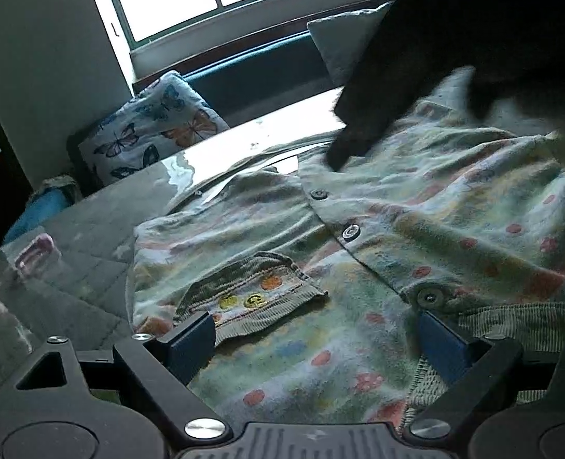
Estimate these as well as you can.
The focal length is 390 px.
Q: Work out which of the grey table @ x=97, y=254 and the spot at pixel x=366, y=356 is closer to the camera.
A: The spot at pixel x=366, y=356.
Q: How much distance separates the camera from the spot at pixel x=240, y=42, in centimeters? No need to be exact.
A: 216 centimeters.
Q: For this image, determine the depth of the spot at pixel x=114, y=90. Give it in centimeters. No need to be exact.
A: 186 centimeters.
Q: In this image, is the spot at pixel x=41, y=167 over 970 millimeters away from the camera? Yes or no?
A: Yes.
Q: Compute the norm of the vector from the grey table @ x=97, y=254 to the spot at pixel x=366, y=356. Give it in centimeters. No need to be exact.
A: 34 centimeters.
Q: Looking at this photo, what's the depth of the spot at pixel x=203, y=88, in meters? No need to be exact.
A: 1.85 meters.
